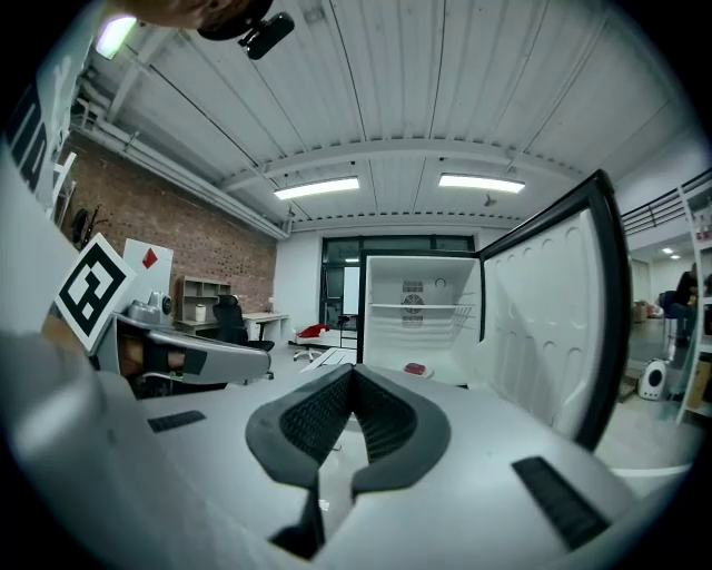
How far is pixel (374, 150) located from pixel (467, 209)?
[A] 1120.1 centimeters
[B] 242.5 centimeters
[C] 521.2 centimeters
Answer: B
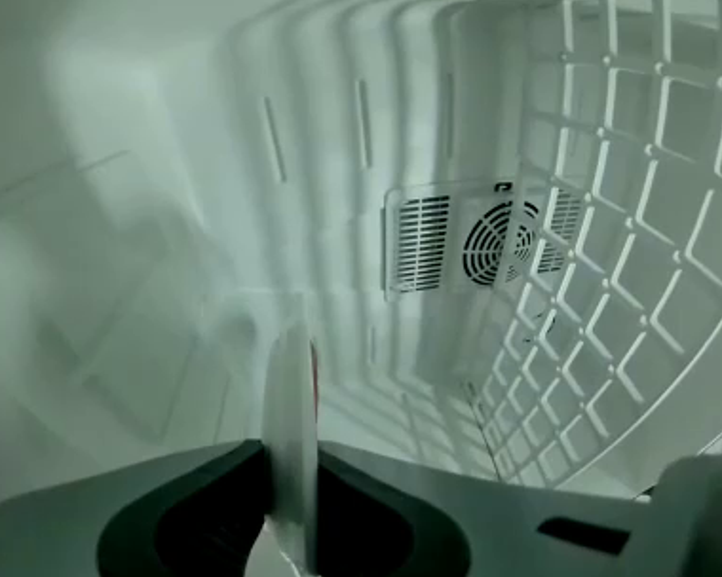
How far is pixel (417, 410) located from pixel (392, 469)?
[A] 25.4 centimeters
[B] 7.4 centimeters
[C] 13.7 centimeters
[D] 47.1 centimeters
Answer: A
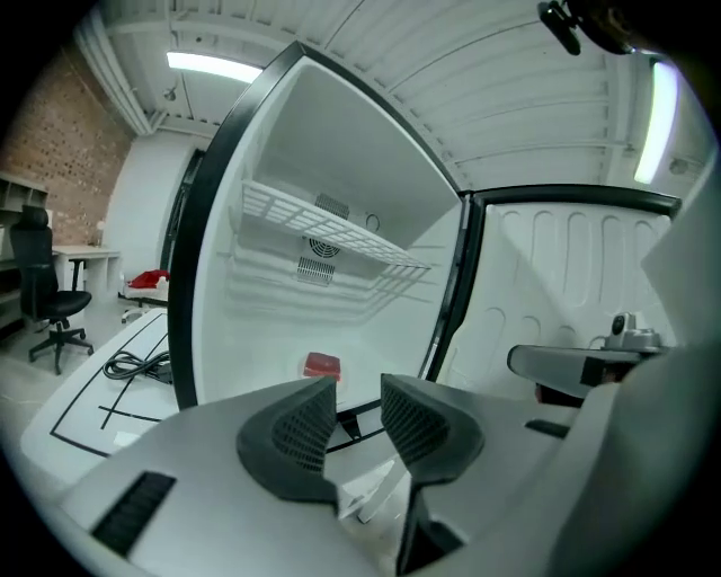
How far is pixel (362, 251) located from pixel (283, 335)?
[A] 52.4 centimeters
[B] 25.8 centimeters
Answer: B
